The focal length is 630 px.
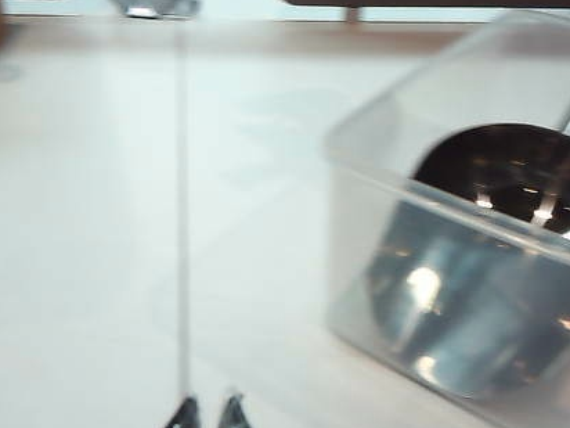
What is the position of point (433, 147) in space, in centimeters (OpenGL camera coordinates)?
(8.1, 3.6, -34.3)

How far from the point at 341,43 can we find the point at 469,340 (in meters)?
0.478

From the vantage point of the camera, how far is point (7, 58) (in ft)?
1.947

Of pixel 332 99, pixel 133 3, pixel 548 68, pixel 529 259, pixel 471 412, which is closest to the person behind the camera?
pixel 529 259

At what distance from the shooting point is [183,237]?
1.255 feet

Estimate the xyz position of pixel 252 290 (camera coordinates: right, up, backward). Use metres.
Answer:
(-0.018, -0.042, -0.348)

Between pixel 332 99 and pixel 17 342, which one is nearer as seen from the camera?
pixel 17 342

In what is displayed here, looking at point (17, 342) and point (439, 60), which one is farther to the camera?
point (439, 60)

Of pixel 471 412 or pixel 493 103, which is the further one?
pixel 493 103

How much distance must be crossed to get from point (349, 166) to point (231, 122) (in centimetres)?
27.6

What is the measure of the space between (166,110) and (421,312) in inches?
12.63

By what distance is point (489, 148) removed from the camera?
34.1 cm

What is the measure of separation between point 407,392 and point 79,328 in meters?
0.162

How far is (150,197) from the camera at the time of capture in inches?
16.37

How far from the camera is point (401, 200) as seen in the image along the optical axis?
24.4cm

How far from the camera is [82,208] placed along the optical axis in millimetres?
401

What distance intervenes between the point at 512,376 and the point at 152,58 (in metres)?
0.469

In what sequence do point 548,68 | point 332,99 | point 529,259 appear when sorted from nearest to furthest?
point 529,259 < point 548,68 < point 332,99

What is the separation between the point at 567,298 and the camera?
234mm

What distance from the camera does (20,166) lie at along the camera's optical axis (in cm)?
43.7

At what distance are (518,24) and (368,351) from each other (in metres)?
0.272

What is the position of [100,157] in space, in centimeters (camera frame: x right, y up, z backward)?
(-13.5, 4.1, -45.5)

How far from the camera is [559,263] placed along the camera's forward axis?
8.75 inches
